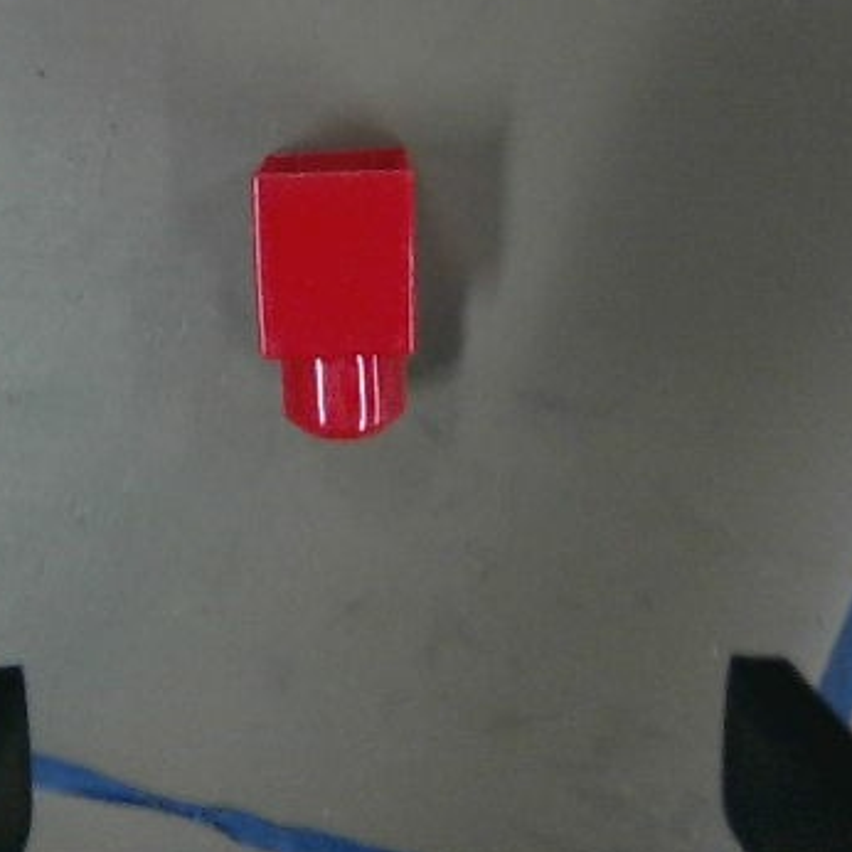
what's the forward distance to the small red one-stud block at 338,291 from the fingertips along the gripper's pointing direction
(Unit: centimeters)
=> Still 6.4 cm.
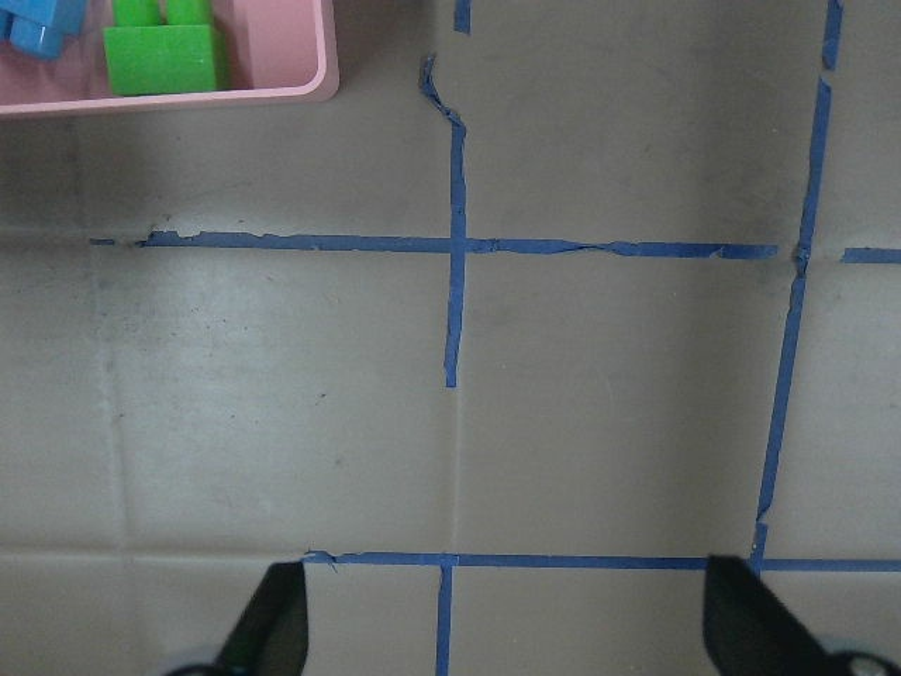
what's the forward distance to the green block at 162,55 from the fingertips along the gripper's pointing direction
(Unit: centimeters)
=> Still 24.5 cm.
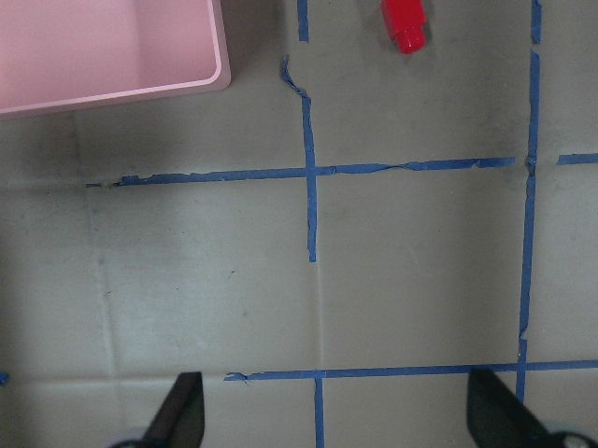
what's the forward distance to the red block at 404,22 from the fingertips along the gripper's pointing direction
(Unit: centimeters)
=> Still 27.4 cm.
